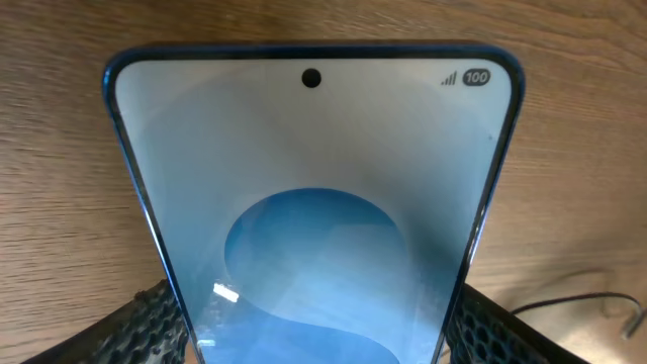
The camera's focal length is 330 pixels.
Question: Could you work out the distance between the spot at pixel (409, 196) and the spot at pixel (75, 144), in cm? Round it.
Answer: About 11 cm apart.

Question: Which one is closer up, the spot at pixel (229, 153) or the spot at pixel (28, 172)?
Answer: The spot at pixel (229, 153) is closest.

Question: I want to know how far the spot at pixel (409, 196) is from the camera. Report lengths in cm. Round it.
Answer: About 7 cm.

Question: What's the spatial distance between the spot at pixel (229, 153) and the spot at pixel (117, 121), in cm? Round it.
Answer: Best guess: 2 cm.

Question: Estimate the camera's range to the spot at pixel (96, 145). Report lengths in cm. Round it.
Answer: Maybe 11 cm.

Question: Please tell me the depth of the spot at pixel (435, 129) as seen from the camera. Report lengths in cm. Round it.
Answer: It's about 6 cm away.

